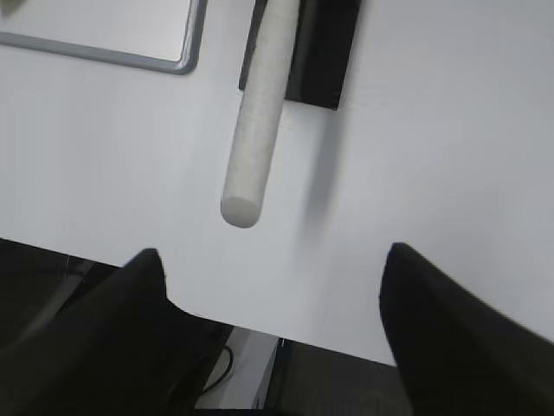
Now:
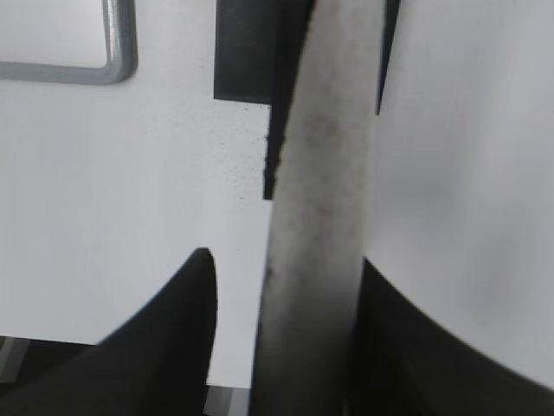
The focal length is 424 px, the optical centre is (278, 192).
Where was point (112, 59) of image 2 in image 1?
[184, 54]
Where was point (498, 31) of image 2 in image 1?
[410, 66]
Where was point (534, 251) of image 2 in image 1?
[446, 222]
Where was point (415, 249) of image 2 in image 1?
[361, 211]
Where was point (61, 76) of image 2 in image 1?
[151, 64]
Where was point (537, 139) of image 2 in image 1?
[440, 137]
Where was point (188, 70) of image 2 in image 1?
[225, 70]
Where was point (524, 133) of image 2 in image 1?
[431, 132]
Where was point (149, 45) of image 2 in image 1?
[205, 54]
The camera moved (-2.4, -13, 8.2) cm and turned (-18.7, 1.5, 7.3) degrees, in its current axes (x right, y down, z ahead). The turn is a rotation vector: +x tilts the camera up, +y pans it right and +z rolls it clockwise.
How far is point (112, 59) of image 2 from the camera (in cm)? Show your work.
Same point in image 1: (184, 54)
Lens distortion: small
With the camera's turn undone = (184, 54) rotated by (18.7, -1.5, -7.3) degrees = (124, -108)
Shift in y = -108 − 59 = -167 px
Pixels from centre = -108 − 192 = -300 px
Depth = (focal length × move down − pixels from centre × move ahead) / shift = (424 × (-13) − (-300) × 8.2) / (-167) = (-5512 − (-2460)) / (-167) = -3052 / (-167) = 18.3 cm
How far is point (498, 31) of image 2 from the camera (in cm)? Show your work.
Same point in image 1: (410, 66)
Lens distortion: small
With the camera's turn undone = (410, 66) rotated by (18.7, -1.5, -7.3) degrees = (391, -125)
Shift in y = -125 − 31 = -156 px
Pixels from centre = -125 − 192 = -317 px
Depth = (focal length × move down − pixels from centre × move ahead) / shift = (424 × (-13) − (-317) × 8.2) / (-156) = (-5512 − (-2599.4)) / (-156) = -2912.6 / (-156) = 18.7 cm
